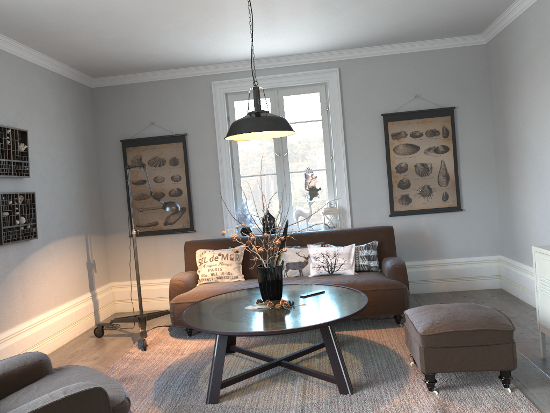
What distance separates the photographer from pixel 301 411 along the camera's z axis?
2.72 meters

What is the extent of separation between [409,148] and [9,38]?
397cm

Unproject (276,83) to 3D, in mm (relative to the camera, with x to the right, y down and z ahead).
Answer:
(21, -1345, 5357)

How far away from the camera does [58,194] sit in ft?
15.4

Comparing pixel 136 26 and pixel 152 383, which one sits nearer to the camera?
pixel 152 383

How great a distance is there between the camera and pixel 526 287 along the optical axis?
178 inches

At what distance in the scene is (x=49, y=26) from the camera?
382 cm

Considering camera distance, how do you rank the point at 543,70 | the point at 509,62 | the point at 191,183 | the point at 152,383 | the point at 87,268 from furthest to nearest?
the point at 191,183 > the point at 87,268 > the point at 509,62 > the point at 543,70 > the point at 152,383

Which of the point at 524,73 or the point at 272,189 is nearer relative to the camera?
the point at 524,73

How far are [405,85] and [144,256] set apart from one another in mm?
3552

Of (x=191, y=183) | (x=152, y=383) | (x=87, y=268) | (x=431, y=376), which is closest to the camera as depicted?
(x=431, y=376)

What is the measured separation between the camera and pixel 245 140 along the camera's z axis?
3.52m

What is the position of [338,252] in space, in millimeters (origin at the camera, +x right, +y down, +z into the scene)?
(593, 460, 4472)

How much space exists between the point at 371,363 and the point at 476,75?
11.3 ft

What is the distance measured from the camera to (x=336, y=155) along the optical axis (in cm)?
533

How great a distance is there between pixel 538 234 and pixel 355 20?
2.53m

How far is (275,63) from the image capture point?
5333mm

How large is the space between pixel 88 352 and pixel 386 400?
269 centimetres

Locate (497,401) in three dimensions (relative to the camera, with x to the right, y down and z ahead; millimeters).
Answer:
(1226, 1092, 2623)

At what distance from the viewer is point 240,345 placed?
13.1 ft

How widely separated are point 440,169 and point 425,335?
286cm

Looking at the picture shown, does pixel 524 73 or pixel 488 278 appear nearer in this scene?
pixel 524 73

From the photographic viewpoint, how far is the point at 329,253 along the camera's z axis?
176 inches
